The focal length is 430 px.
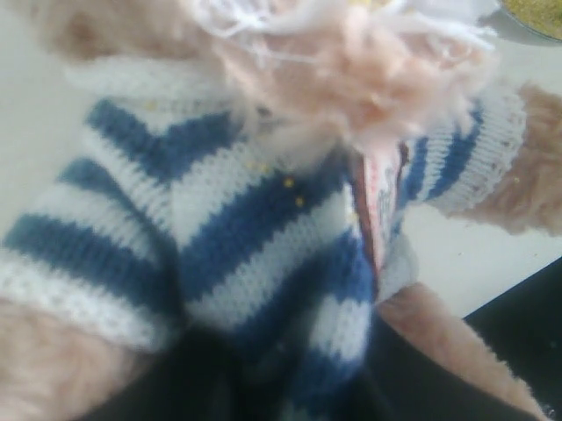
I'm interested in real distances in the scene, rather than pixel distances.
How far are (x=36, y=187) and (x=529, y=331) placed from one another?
0.357m

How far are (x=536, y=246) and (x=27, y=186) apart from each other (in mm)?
326

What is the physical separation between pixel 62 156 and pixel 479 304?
288 millimetres

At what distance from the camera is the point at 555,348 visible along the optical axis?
347 millimetres

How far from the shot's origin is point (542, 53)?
10.64 inches

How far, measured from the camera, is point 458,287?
305 mm

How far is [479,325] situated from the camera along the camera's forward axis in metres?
0.321

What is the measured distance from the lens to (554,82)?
277 millimetres

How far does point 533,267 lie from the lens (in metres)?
0.317

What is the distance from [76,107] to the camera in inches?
8.52

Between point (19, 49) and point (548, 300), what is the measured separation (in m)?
0.388

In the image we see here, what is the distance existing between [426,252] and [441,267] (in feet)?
0.057

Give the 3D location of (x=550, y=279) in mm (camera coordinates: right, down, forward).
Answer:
(205, 67, 330)

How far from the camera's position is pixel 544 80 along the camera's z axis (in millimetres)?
275

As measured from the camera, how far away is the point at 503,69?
0.266 m

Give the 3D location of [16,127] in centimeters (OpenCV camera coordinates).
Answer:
(-12.8, -3.1, 21.3)

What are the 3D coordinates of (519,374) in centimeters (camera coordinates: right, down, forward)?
(18.8, 14.4, 34.2)
